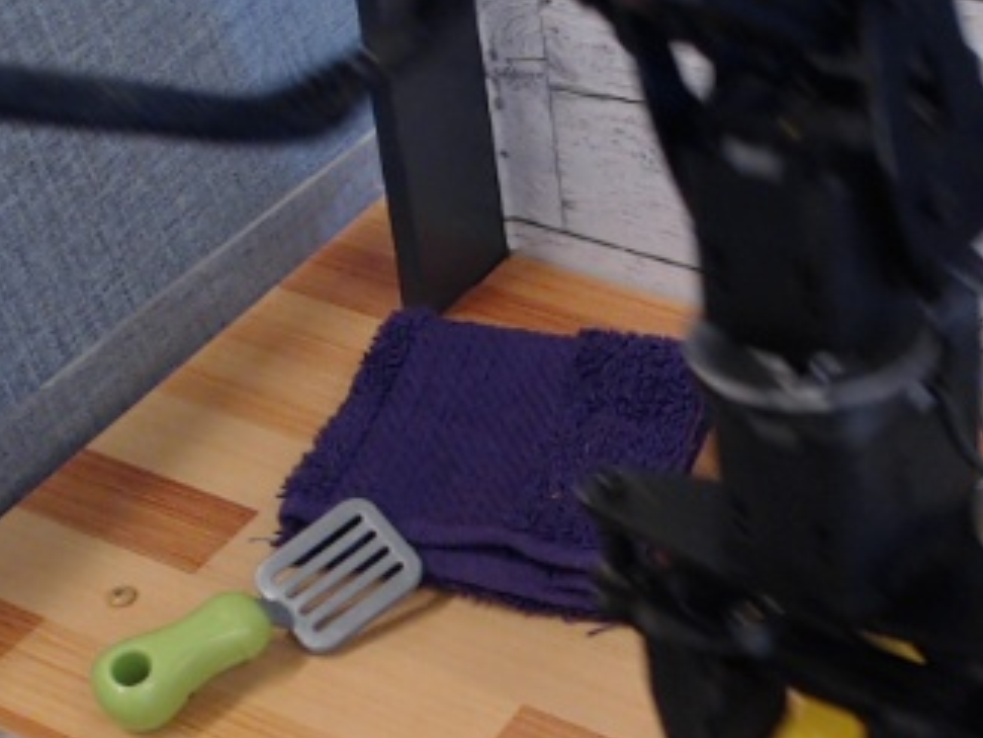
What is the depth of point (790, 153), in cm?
26.7
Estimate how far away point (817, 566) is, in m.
0.308
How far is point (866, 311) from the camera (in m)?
0.280
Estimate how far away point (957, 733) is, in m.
0.317
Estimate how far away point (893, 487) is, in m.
0.308
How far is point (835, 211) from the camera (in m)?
0.265
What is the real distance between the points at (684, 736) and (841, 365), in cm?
9.8
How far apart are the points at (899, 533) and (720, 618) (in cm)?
4.3
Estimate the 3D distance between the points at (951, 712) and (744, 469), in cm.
5.4
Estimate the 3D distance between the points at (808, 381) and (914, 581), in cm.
4.8
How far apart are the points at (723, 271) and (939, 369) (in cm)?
4.5
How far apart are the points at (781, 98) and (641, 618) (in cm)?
10.0
